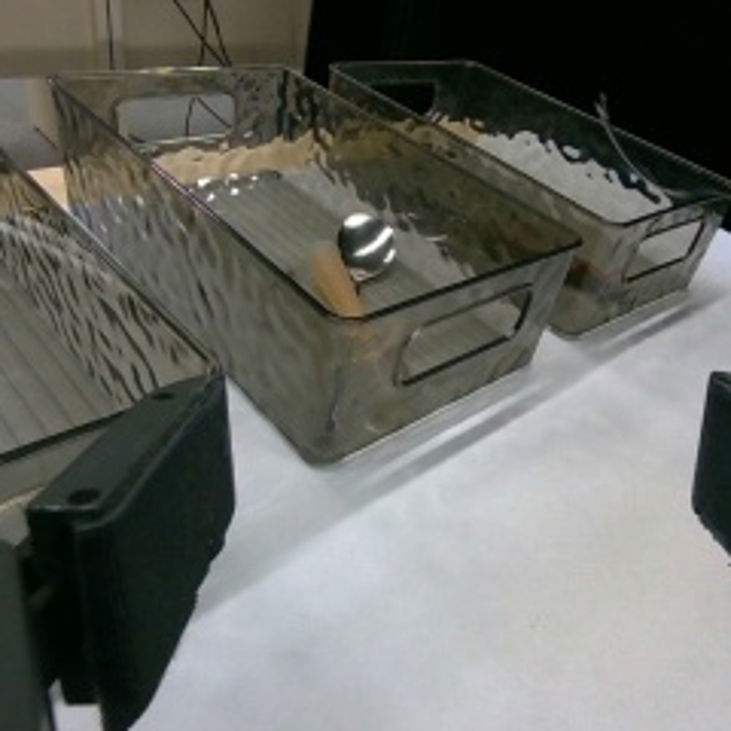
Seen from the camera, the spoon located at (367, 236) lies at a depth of 37.7 cm.
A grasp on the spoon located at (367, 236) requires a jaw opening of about 3.2 cm.
